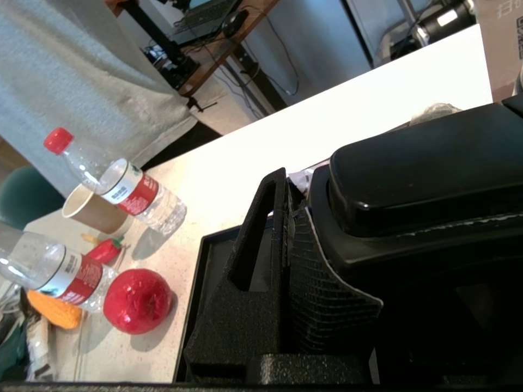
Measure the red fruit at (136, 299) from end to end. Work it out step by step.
Physical size ≈ 7.7 cm
Edge pixels: (114, 279), (160, 322)
Apparent size = √((160 - 114)² + (322 - 279)²) = 63 px
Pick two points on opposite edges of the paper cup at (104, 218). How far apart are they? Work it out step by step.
Physical size ≈ 11.8 cm
Edge pixels: (67, 197), (126, 231)
Apparent size = √((126 - 67)² + (231 - 197)²) = 68 px
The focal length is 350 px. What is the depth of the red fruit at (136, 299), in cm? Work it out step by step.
Distance = focal length · physical size / apparent size = 350 · 7.7 / 63 = 42.8 cm
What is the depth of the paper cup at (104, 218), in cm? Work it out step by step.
Distance = focal length · physical size / apparent size = 350 · 11.8 / 68 = 60.7 cm
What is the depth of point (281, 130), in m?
0.545
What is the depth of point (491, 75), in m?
0.344
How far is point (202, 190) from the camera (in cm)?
57.6
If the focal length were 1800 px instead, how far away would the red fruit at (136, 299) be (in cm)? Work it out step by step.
Distance = focal length · physical size / apparent size = 1800 · 7.7 / 63 = 220.0 cm
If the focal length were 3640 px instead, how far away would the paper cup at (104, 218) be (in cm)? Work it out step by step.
Distance = focal length · physical size / apparent size = 3640 · 11.8 / 68 = 631.6 cm
